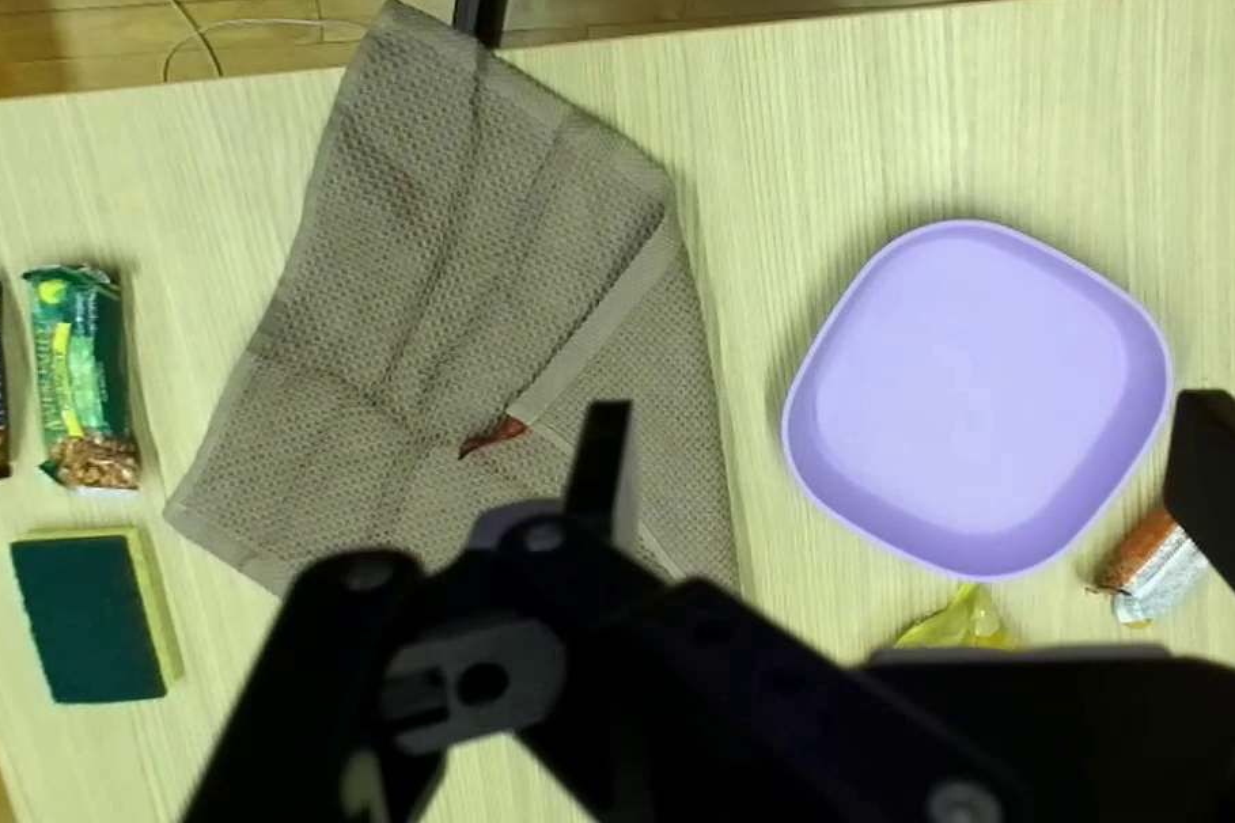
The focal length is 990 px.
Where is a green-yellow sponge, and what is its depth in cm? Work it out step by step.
Pixel: (83, 569)
Edge pixels: (33, 633), (162, 596)
Span in the image = √((162 − 33)² + (633 − 596)²) = 134 px
True span ≈ 8.1 cm
Depth = focal length × true span ÷ span in the image = 990 × 8.1 ÷ 134 = 59.8 cm
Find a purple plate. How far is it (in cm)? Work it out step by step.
Pixel: (982, 386)
Edge pixels: (887, 546), (1065, 255)
Span in the image = √((1065 − 887)² + (546 − 255)²) = 341 px
True span ≈ 18.6 cm
Depth = focal length × true span ÷ span in the image = 990 × 18.6 ÷ 341 = 54.0 cm
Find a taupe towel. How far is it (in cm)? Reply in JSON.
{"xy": [487, 291], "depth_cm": 54.4}
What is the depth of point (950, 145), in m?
0.52
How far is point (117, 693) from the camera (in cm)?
61.1
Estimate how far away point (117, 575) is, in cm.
58.9
